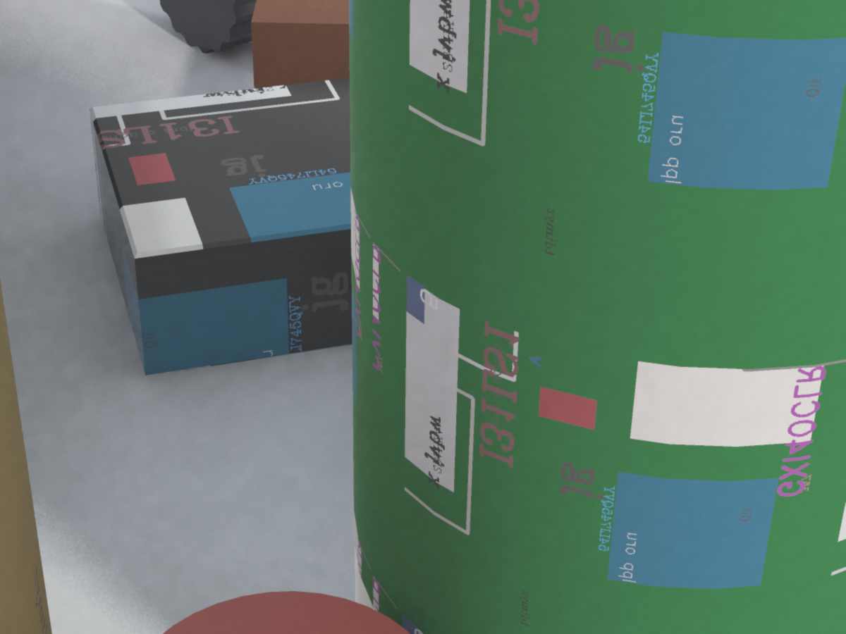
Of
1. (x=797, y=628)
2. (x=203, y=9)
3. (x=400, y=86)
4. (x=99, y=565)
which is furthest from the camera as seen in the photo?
(x=203, y=9)

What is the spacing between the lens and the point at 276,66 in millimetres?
427

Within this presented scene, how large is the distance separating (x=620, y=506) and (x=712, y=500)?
0.011 m

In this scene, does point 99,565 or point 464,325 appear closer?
point 464,325

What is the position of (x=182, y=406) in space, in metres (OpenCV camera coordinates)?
(-0.051, 0.019, 0.350)

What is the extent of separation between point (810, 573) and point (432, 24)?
0.083 meters

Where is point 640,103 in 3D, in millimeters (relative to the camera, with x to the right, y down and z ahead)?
(22, -22, 169)

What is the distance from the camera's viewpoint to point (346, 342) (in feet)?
1.209

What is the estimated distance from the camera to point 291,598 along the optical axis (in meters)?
0.229

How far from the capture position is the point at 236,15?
47.9 cm

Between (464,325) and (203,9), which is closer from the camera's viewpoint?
(464,325)

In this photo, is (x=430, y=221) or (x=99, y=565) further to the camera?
(x=99, y=565)

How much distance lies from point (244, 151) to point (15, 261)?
0.211ft

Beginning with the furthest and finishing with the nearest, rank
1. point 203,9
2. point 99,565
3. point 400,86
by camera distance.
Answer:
1. point 203,9
2. point 99,565
3. point 400,86

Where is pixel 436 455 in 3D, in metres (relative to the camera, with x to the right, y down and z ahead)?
(0.002, 0.018, 0.210)

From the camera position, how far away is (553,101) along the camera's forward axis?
173 millimetres

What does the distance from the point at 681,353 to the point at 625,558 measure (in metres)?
0.031

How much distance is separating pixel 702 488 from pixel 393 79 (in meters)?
0.060

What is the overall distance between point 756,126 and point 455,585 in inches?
3.14

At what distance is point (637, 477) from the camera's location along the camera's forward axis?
0.640 feet

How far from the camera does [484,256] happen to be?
0.189 metres

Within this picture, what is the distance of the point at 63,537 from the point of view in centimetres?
31.4

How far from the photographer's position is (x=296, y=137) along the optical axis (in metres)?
0.387
